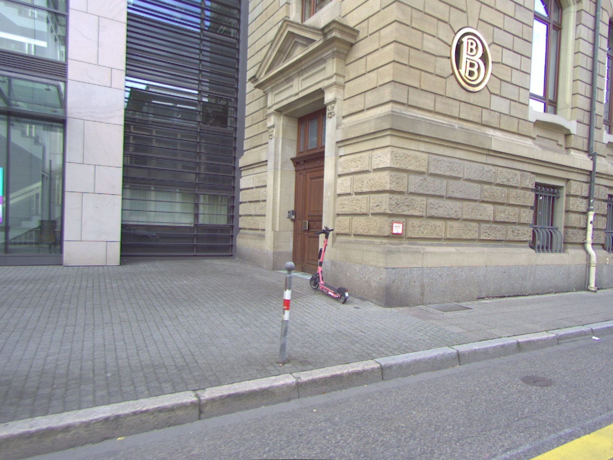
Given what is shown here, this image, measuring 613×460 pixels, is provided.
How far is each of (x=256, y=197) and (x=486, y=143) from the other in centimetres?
584

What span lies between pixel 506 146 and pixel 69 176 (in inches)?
391

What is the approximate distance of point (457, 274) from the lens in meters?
7.67

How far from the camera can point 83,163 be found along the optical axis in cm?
885

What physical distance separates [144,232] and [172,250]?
3.14 ft

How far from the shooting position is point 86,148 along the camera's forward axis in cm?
887

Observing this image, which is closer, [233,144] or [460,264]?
[460,264]

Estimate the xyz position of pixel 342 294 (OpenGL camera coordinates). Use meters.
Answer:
(0.62, -1.08, -6.57)

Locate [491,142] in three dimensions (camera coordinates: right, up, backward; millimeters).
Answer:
(3899, 1767, -8092)

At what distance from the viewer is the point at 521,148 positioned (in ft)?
28.2

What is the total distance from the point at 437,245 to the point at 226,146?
23.5 ft

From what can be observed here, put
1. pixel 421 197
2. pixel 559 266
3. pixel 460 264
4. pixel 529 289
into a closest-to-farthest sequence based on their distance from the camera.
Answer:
pixel 421 197
pixel 460 264
pixel 529 289
pixel 559 266

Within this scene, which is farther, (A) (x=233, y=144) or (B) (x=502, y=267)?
(A) (x=233, y=144)

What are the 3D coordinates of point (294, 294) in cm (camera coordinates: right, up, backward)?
(-22, -114, -690)

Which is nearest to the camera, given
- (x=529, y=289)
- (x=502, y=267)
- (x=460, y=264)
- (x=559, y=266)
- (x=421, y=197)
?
(x=421, y=197)

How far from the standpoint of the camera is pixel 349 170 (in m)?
7.50

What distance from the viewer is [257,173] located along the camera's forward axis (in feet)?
35.0

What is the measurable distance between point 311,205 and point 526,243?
5430 mm

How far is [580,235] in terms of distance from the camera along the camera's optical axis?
10194 millimetres

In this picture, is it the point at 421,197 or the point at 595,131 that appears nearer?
the point at 421,197

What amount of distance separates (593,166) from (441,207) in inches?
232

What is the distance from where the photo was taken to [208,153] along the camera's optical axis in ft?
37.4

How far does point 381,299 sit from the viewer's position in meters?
6.63
